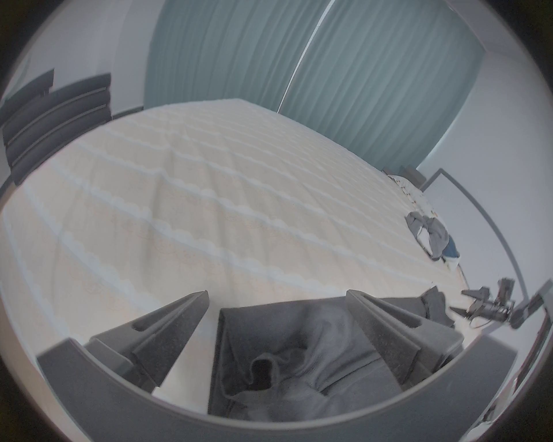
(1) how much further is the spot at (308, 95) than the spot at (364, 228) from the cam
Report lengths in inches.
Solution: 30.5 inches
(2) Guess how far the spot at (282, 114) is from the lens. Report lengths in inches.
Solution: 49.2 inches
(3) Is the spot at (302, 269) nearer than 20 inches to the camera or not?
Solution: Yes
(4) Need to know the nearer one: the spot at (252, 262) or the spot at (196, 338).
Solution: The spot at (196, 338)
(5) i need the depth for the spot at (217, 247)
Report lengths in inches.
Solution: 6.4 inches
